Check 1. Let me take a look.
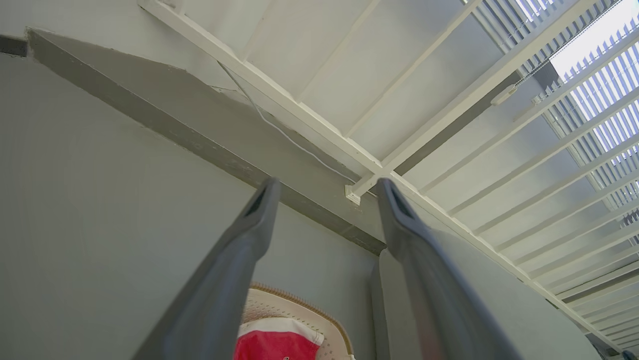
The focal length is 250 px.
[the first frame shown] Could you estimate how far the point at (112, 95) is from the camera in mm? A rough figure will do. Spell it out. Five hundred ninety-eight millimetres.
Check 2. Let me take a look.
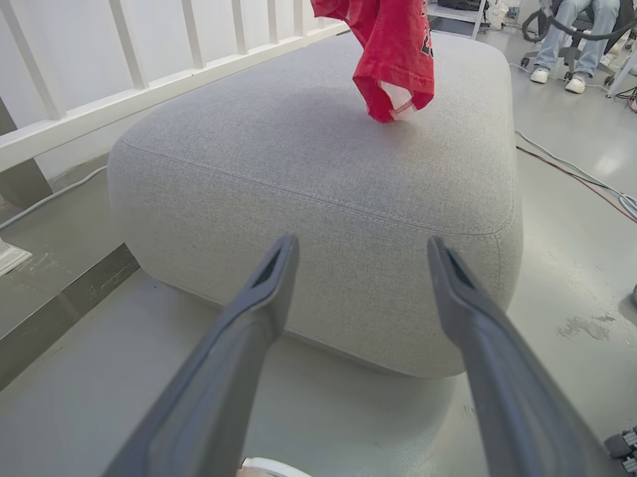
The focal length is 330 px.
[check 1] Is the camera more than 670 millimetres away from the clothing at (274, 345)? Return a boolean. False
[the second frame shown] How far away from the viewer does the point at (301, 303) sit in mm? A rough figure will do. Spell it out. Three hundred ninety-eight millimetres.
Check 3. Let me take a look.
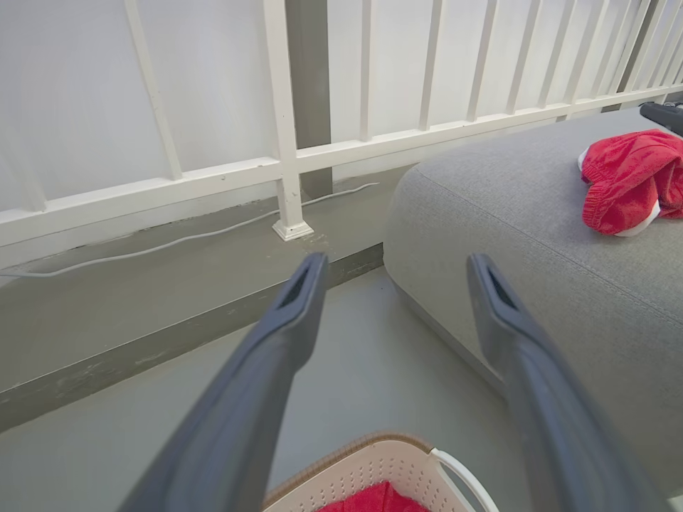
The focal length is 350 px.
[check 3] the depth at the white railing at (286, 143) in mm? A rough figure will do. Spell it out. Six hundred ninety-four millimetres.
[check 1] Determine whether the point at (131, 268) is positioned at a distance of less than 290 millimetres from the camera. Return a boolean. False
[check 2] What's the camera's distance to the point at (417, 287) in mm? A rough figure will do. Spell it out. Three hundred twenty-two millimetres.
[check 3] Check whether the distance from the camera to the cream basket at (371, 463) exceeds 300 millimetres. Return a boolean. True
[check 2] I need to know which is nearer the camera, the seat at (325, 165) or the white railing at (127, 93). The seat.
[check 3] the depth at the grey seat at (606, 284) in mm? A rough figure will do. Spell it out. Three hundred thirty-six millimetres.
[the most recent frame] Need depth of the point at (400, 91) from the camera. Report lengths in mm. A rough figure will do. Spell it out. One thousand thirty-three millimetres.
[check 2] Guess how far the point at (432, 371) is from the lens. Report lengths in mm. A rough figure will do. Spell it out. Three hundred ninety-six millimetres.
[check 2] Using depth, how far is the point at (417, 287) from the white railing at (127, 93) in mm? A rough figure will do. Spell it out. Seven hundred twenty-seven millimetres.
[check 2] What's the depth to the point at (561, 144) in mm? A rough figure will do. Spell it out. One thousand two hundred twenty-one millimetres.
